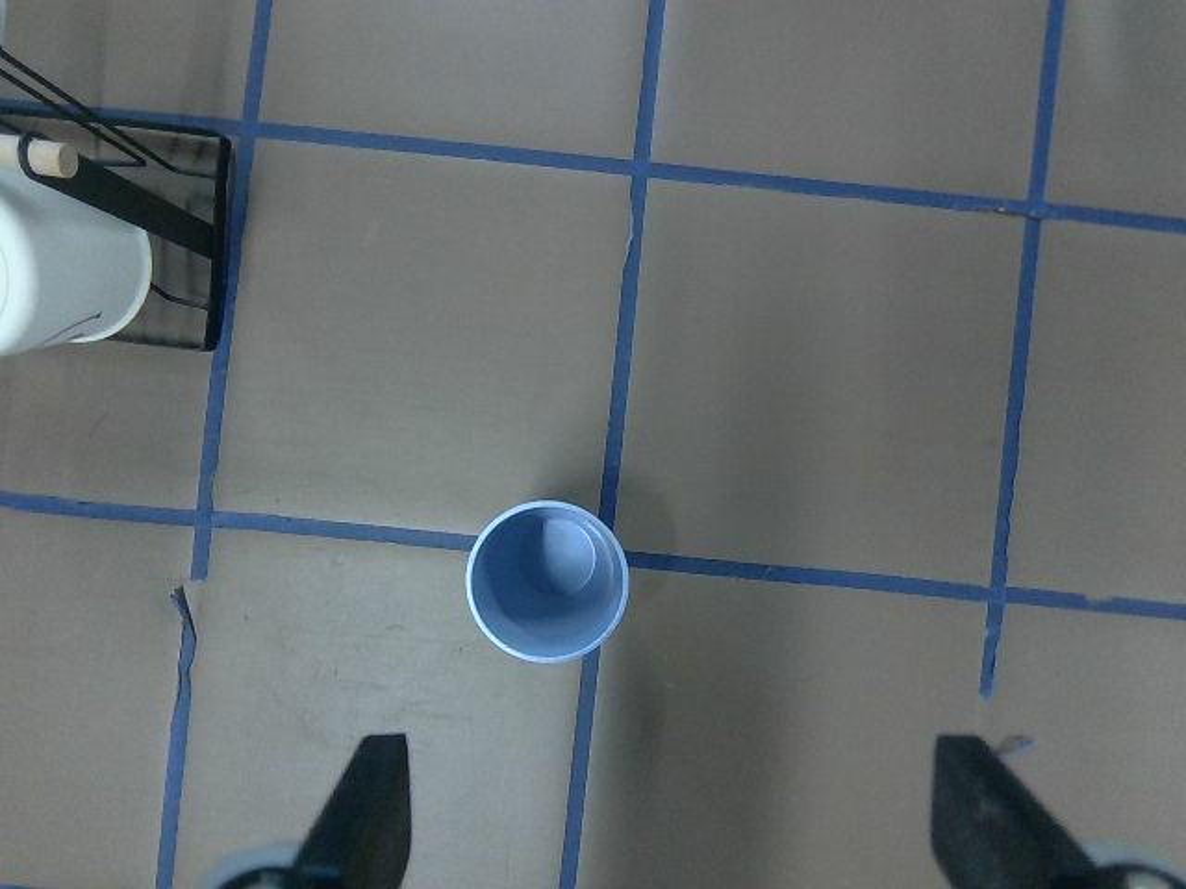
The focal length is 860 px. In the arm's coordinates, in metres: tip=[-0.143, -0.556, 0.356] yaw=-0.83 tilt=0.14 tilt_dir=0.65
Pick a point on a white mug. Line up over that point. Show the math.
White mug: at (65, 278)
Where the gripper would land: (621, 574)
Offset right in the picture ≈ -0.249 m
Offset up in the picture ≈ 0.146 m
Picture right, in the arm's axes = (cos(yaw), sin(yaw)) = (cos(-0.83), sin(-0.83)) = (0.675, -0.738)
Picture up, in the arm's axes = (-sin(yaw), cos(yaw)) = (0.738, 0.675)
Move = offset right × picture right + offset up × picture up = -0.249 × (0.675, -0.738) + 0.146 × (0.738, 0.675) = (-0.060, 0.282) m
Goal = tip + move = (-0.143, -0.556) + (-0.060, 0.282) = (-0.203, -0.274) m
Length of the move = √((-0.060)² + 0.282²) = 0.288 m
Lined up already (within 0.02 m)? 0.288 ≥ 0.02, so no
